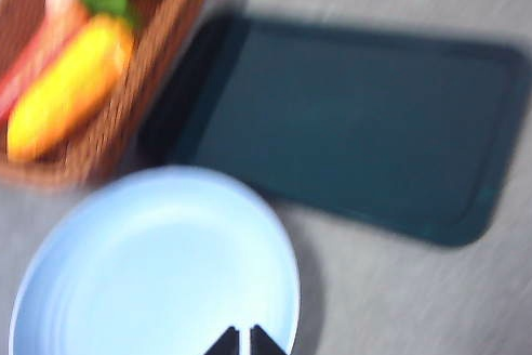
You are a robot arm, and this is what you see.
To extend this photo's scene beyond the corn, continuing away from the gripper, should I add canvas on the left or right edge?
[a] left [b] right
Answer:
[a] left
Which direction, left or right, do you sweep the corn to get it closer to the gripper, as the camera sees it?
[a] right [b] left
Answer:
[a] right
